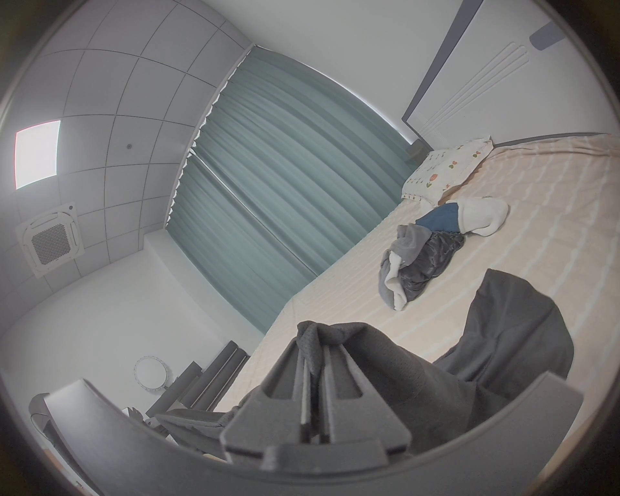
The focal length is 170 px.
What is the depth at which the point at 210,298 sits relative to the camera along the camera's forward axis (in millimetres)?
2492

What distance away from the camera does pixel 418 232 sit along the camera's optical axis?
43.3 centimetres

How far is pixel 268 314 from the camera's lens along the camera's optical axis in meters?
2.514

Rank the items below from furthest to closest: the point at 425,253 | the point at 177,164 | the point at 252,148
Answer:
the point at 177,164 > the point at 252,148 > the point at 425,253

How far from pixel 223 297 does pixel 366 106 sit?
3.329 m

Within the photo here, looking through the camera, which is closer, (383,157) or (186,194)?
(383,157)

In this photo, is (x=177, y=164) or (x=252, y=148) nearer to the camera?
(x=252, y=148)

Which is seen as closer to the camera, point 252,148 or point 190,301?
point 252,148

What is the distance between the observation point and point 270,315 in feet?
8.230

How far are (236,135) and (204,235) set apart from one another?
1530 mm

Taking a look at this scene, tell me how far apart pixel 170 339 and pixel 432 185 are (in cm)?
339.3

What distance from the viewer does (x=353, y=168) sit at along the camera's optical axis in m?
1.513

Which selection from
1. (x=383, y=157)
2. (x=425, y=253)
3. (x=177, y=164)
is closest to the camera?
(x=425, y=253)

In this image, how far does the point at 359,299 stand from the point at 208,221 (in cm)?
238.7

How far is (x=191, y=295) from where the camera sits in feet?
7.506

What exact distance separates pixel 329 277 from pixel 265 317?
5.807 ft

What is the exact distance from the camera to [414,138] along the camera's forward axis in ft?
3.691

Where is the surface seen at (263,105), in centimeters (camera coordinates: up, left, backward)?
(159.9, 51.6, -148.2)

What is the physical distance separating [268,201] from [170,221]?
217.3cm

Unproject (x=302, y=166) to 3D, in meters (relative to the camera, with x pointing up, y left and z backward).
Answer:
(0.844, 0.070, -1.634)

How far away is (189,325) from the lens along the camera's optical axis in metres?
2.211

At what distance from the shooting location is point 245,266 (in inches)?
90.47

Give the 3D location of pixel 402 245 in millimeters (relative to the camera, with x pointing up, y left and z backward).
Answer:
(7, -260, -431)
